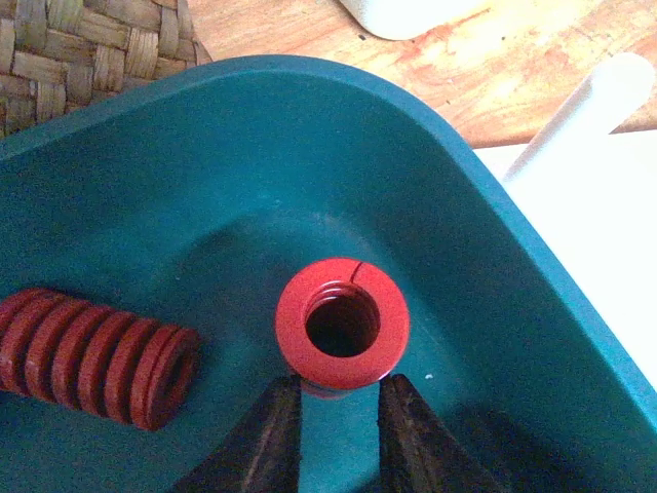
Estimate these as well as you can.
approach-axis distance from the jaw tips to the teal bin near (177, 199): 4.1 cm
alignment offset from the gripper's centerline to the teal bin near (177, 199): left: 4.8 cm, up: 3.4 cm
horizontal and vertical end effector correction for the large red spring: left: 6.3 cm, up: 0.1 cm
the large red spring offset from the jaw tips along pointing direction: 0.9 cm
